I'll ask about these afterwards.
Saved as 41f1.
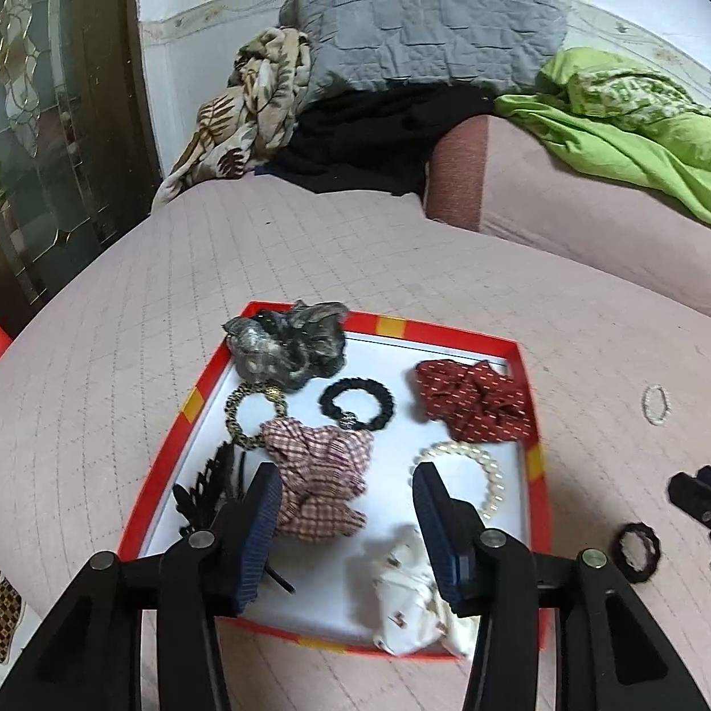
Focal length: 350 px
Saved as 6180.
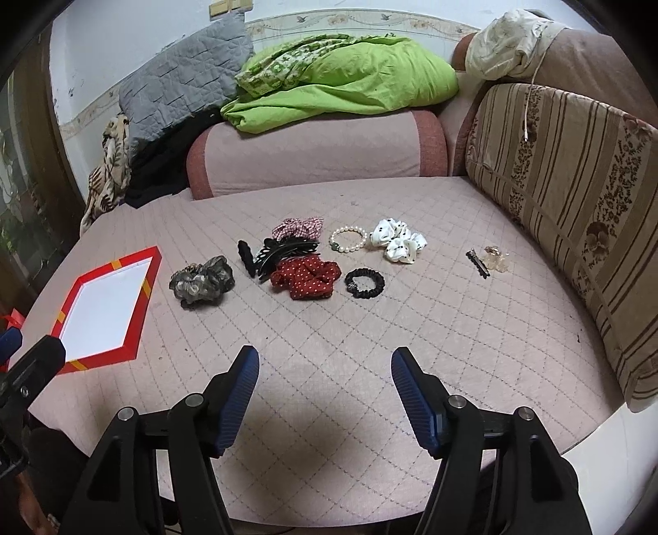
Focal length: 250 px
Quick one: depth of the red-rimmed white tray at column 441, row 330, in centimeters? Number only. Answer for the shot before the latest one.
31.4

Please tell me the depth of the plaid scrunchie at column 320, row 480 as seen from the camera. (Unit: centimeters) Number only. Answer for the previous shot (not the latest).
20.7

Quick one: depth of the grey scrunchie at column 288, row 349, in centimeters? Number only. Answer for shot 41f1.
26.5

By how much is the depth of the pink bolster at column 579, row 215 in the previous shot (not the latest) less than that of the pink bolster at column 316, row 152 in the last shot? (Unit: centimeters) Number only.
15.3

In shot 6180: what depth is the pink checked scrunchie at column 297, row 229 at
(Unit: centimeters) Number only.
39.2

